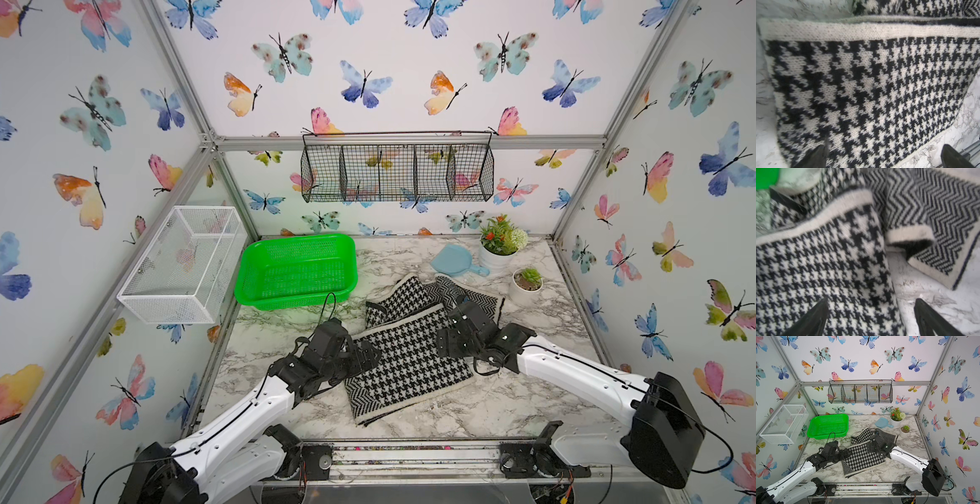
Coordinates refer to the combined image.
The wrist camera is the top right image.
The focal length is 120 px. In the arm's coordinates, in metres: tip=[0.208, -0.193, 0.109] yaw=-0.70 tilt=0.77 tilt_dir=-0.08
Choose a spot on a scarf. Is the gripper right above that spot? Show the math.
Scarf: at (875, 84)
Where the gripper would land: (850, 124)
Offset right in the picture ≈ 0.027 m
Offset up in the picture ≈ 0.045 m
Picture right, in the arm's axes = (cos(yaw), sin(yaw)) = (cos(-0.70), sin(-0.70)) = (0.765, -0.644)
Picture up, in the arm's axes = (-sin(yaw), cos(yaw)) = (0.644, 0.765)
Move = offset right · picture right + offset up · picture up = 0.027 · (0.765, -0.644) + 0.045 · (0.644, 0.765) = (0.050, 0.017) m
Target = tip + move = (0.208, -0.193) + (0.050, 0.017) = (0.258, -0.176) m
Distance to move = √(0.050² + 0.017²) = 0.053 m
Lined up (within 0.02 m)? 0.053 ≥ 0.02, so no
